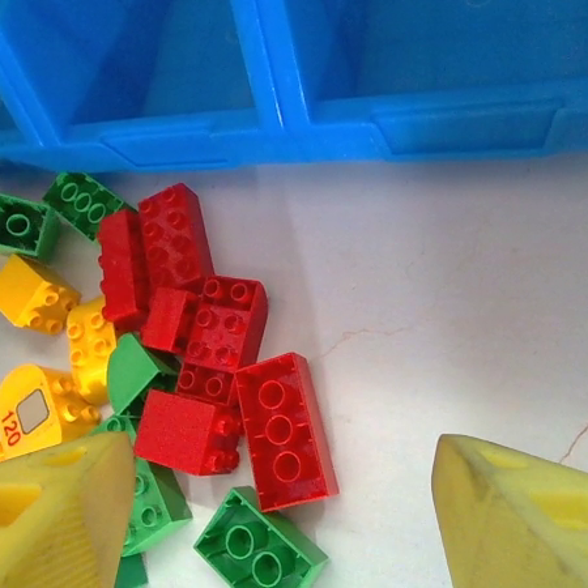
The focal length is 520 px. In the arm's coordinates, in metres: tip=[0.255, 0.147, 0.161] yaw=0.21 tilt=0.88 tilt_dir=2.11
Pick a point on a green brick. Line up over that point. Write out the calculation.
Green brick: at (22, 228)
Where the gripper would land: (406, 462)
Offset right in the picture ≈ -0.234 m
Offset up in the picture ≈ 0.142 m
Picture right, in the arm's axes = (cos(yaw), sin(yaw)) = (cos(0.21), sin(0.21)) = (0.978, 0.208)
Picture up, in the arm's axes = (-sin(yaw), cos(yaw)) = (-0.208, 0.978)
Move = offset right × picture right + offset up × picture up = -0.234 × (0.978, 0.208) + 0.142 × (-0.208, 0.978) = (-0.258, 0.090) m
Target = tip + move = (0.255, 0.147) + (-0.258, 0.090) = (-0.003, 0.237) m
Distance to move = √((-0.258)² + 0.090²) = 0.273 m
Lined up already (within 0.02 m)? 0.273 ≥ 0.02, so no
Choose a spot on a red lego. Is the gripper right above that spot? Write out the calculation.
Red lego: at (277, 401)
Where the gripper would land: (406, 462)
Offset right in the picture ≈ -0.054 m
Offset up in the picture ≈ 0.026 m
Picture right, in the arm's axes = (cos(yaw), sin(yaw)) = (cos(0.21), sin(0.21)) = (0.978, 0.208)
Picture up, in the arm's axes = (-sin(yaw), cos(yaw)) = (-0.208, 0.978)
Move = offset right × picture right + offset up × picture up = -0.054 × (0.978, 0.208) + 0.026 × (-0.208, 0.978) = (-0.058, 0.014) m
Target = tip + move = (0.255, 0.147) + (-0.058, 0.014) = (0.197, 0.161) m
Distance to move = √((-0.058)² + 0.014²) = 0.060 m
Lined up (within 0.02 m)? 0.060 ≥ 0.02, so no
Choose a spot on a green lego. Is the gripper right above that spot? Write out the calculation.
Green lego: at (77, 196)
Where the gripper would land: (406, 462)
Offset right in the picture ≈ -0.191 m
Offset up in the picture ≈ 0.156 m
Picture right, in the arm's axes = (cos(yaw), sin(yaw)) = (cos(0.21), sin(0.21)) = (0.978, 0.208)
Picture up, in the arm's axes = (-sin(yaw), cos(yaw)) = (-0.208, 0.978)
Move = offset right × picture right + offset up × picture up = -0.191 × (0.978, 0.208) + 0.156 × (-0.208, 0.978) = (-0.219, 0.113) m
Target = tip + move = (0.255, 0.147) + (-0.219, 0.113) = (0.036, 0.260) m
Distance to move = √((-0.219)² + 0.113²) = 0.246 m
Lined up (within 0.02 m)? 0.246 ≥ 0.02, so no
